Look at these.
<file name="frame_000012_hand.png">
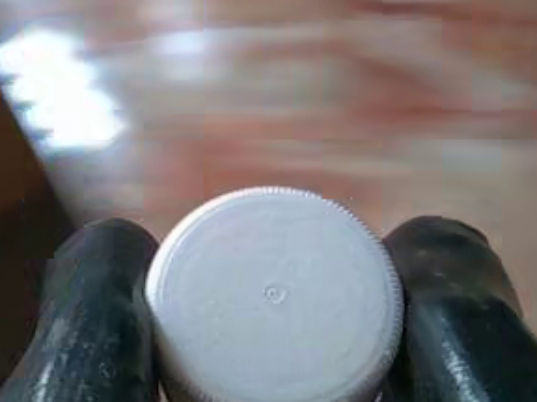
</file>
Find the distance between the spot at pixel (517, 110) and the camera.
approximately 28.3 centimeters
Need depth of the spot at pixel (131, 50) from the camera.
approximately 34.1 centimeters
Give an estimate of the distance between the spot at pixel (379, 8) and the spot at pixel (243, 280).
approximately 26.5 centimeters
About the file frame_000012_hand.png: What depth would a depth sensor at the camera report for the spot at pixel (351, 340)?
approximately 8.0 centimeters
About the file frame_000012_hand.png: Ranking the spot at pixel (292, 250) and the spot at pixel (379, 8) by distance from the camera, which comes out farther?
the spot at pixel (379, 8)
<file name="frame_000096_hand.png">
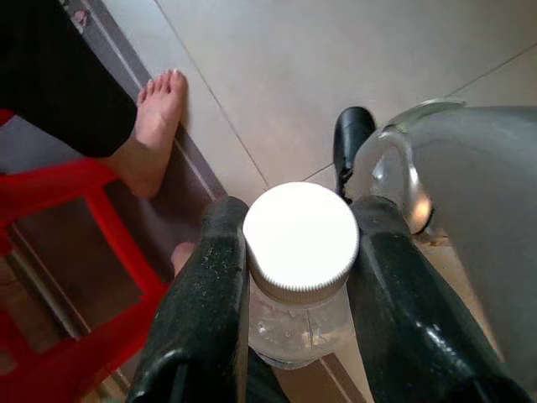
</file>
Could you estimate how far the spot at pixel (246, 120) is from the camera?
approximately 63.3 centimeters
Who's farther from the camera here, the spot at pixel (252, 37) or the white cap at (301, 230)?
the spot at pixel (252, 37)
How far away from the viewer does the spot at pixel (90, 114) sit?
approximately 41.9 centimeters
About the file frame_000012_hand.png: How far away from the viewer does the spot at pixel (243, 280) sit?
approximately 8.4 centimeters
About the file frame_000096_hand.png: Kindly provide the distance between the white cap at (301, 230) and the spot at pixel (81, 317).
approximately 83.9 centimeters
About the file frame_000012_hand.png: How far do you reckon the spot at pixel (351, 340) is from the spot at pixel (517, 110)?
approximately 22.3 centimeters
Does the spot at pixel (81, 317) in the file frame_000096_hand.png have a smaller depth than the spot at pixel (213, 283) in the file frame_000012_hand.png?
nope
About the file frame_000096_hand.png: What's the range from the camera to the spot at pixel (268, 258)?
approximately 7.8 centimeters
